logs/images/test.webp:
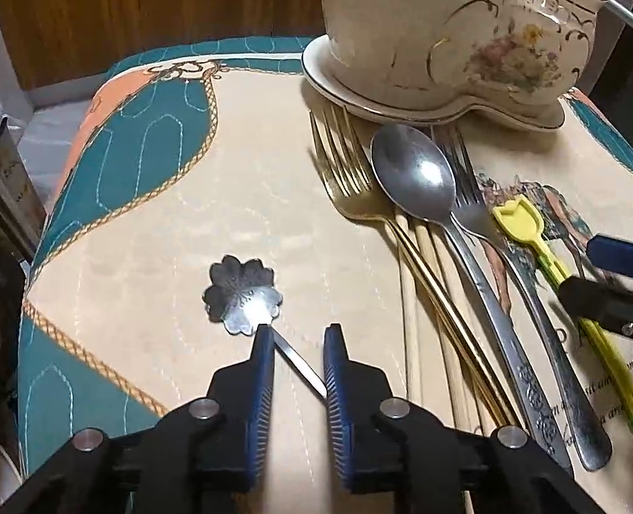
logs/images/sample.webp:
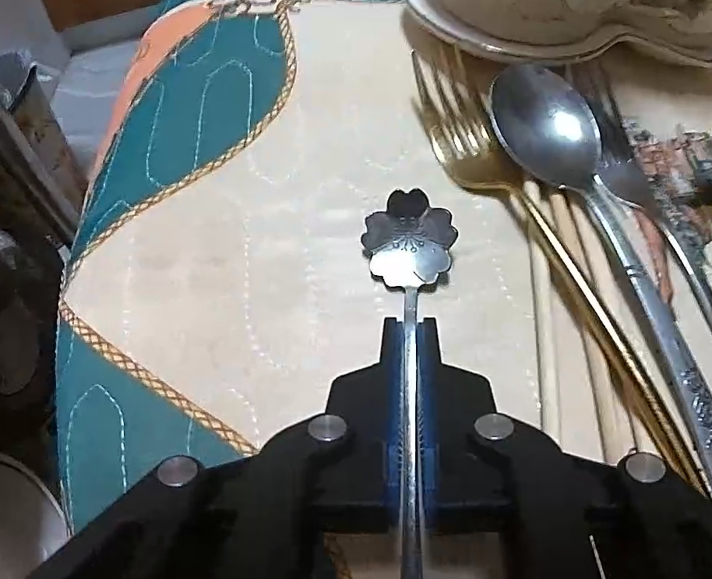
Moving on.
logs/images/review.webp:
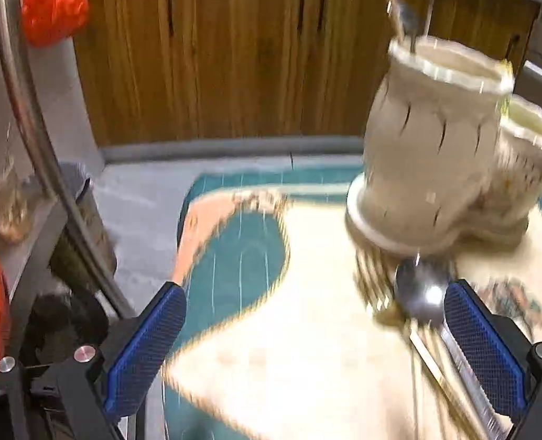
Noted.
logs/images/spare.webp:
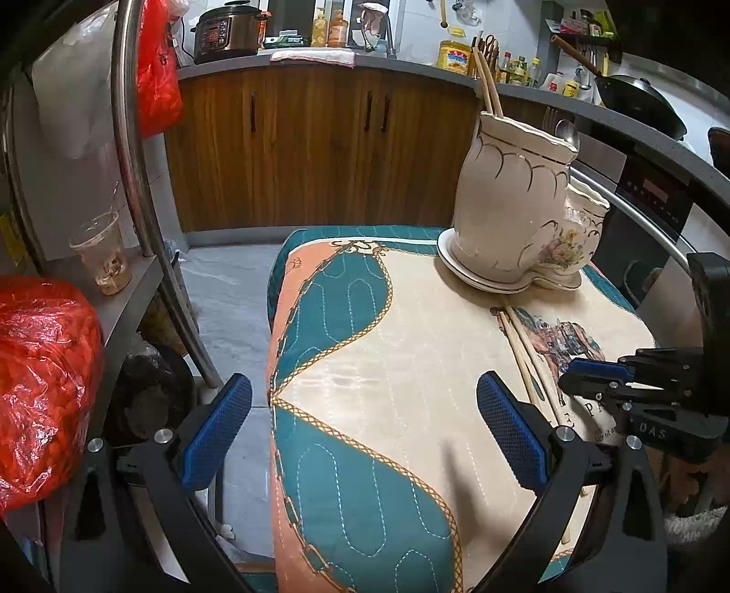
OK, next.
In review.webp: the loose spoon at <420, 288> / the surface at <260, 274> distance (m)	0.114
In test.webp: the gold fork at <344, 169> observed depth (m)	0.176
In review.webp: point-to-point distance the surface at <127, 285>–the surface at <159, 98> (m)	0.623
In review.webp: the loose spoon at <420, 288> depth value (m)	0.200
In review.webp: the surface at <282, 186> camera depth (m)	0.303
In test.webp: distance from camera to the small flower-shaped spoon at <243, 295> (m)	0.138
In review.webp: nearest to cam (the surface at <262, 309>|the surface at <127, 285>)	surface at <262, 309>
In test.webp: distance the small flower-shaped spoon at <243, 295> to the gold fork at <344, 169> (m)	0.079
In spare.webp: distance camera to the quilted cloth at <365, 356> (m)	0.180
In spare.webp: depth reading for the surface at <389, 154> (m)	0.962
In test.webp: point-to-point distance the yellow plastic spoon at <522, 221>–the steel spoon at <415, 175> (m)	0.066
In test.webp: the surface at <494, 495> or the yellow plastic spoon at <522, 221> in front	surface at <494, 495>
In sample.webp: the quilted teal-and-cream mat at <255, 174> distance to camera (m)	0.160
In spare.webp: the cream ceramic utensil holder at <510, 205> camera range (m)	0.175
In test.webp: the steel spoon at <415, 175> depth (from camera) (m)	0.160
